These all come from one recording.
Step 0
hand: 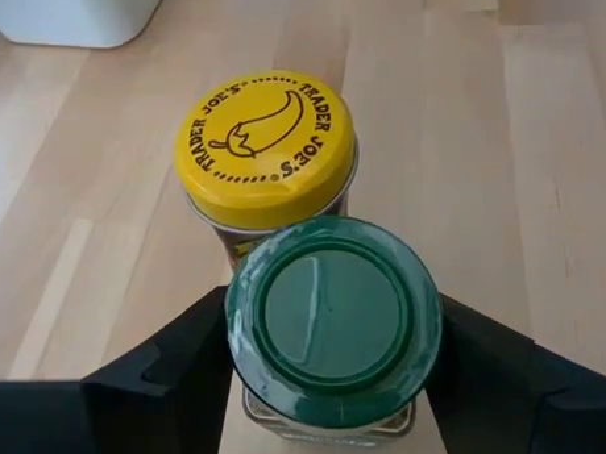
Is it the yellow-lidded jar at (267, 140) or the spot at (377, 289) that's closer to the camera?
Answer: spot at (377, 289)
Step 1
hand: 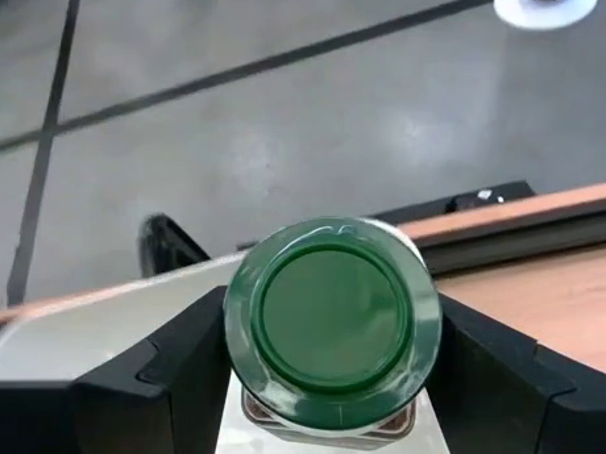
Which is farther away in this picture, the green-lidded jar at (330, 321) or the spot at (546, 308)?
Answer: spot at (546, 308)
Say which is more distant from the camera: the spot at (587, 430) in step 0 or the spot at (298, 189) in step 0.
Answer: spot at (298, 189) in step 0
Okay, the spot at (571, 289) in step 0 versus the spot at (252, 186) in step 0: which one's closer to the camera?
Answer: spot at (252, 186) in step 0
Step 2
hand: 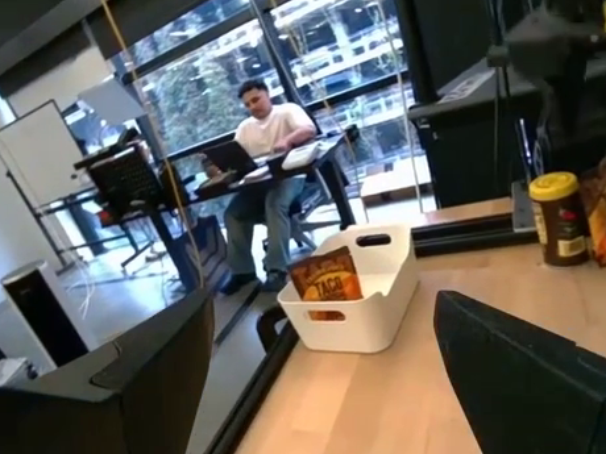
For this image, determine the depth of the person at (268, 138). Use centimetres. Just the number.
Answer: 241
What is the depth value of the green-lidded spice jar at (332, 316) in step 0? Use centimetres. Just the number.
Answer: 8
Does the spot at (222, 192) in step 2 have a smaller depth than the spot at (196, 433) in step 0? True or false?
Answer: false
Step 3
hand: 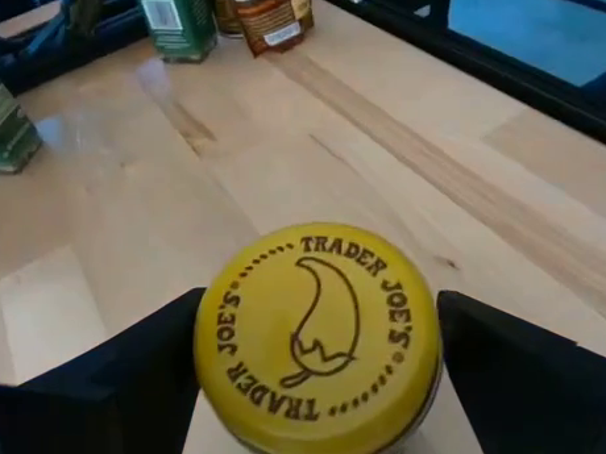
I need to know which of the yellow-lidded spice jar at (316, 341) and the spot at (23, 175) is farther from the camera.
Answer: spot at (23, 175)
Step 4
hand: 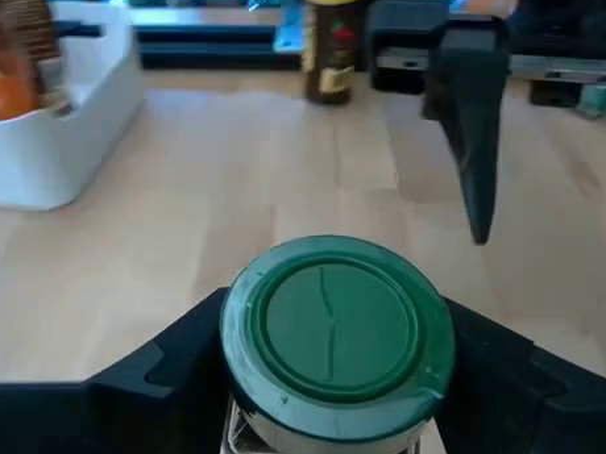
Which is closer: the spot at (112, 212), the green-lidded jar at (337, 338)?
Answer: green-lidded jar at (337, 338)
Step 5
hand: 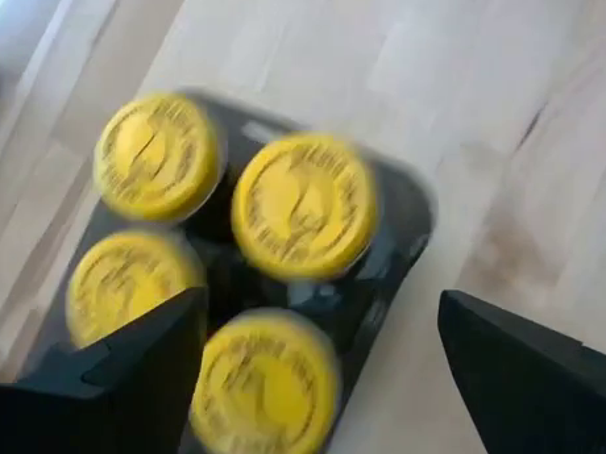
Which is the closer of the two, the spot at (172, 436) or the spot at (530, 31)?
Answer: spot at (172, 436)
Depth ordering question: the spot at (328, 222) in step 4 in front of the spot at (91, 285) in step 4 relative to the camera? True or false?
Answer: false
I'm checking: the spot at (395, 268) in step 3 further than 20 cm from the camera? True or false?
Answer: false
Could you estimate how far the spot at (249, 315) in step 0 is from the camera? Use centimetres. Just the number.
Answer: 9
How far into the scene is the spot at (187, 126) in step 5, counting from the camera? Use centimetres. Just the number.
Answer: 15
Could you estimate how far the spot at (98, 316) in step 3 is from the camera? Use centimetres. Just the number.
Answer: 21
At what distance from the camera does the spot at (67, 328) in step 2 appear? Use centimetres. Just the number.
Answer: 142
